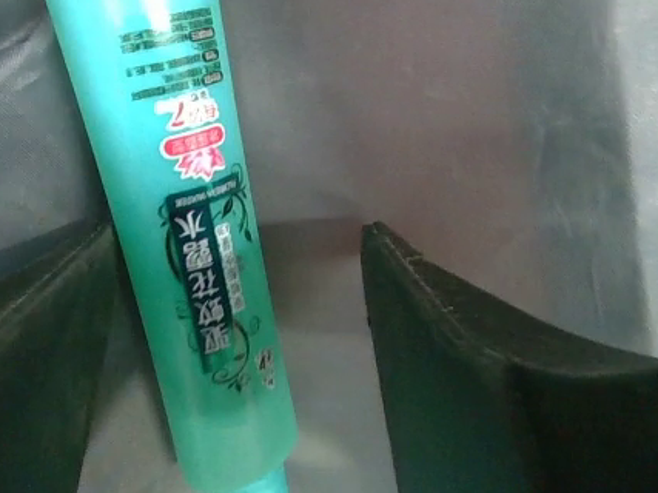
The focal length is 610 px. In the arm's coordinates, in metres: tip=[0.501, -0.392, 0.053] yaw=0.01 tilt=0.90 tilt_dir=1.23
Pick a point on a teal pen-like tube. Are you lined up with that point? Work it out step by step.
Teal pen-like tube: at (136, 11)
Spot straight below the gripper: (240, 234)
Gap right in the image ~ -0.031 m
Gap up in the image ~ 0.047 m
Image right, in the arm's axes = (cos(yaw), sin(yaw)) = (cos(0.01), sin(0.01)) = (1.000, 0.010)
Image up, in the arm's axes = (-sin(yaw), cos(yaw)) = (-0.010, 1.000)
Move = gap right * image right + gap up * image up = -0.031 * (1.000, 0.010) + 0.047 * (-0.010, 1.000) = (-0.031, 0.047) m
Goal = tip + move = (0.501, -0.392) + (-0.031, 0.047) = (0.470, -0.345) m
Length of the move = sqrt((-0.031)**2 + 0.047**2) = 0.056 m
Lined up (within 0.02 m)? 0.056 >= 0.02, so no
